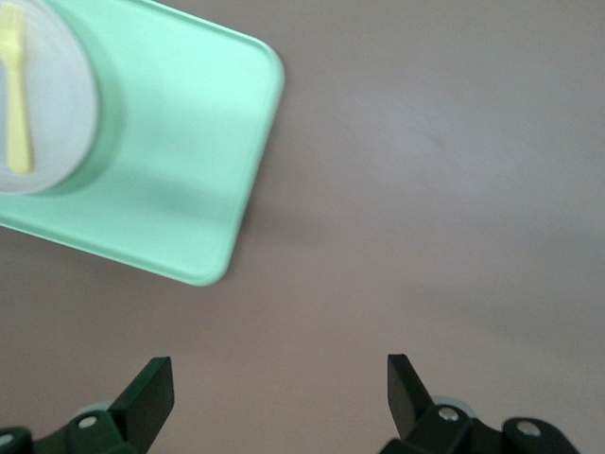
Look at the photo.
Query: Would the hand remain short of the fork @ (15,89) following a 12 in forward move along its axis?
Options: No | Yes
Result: No
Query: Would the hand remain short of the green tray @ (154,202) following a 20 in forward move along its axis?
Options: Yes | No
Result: No
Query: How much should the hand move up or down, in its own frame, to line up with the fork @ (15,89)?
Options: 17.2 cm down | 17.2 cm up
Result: 17.2 cm up
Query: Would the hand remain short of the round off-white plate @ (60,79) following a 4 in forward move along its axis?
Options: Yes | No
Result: Yes
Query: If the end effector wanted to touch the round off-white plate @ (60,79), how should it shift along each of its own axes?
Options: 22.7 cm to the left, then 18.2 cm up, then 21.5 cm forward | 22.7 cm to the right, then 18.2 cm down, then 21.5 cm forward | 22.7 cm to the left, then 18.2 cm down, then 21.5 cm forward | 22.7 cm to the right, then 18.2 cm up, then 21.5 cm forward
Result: 22.7 cm to the left, then 18.2 cm up, then 21.5 cm forward
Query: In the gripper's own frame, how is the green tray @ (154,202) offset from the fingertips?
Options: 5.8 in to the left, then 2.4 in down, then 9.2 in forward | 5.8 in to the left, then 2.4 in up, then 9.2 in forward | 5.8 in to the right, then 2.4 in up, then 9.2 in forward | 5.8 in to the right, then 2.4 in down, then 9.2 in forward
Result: 5.8 in to the left, then 2.4 in up, then 9.2 in forward
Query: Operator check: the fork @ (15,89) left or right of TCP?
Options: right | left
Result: left
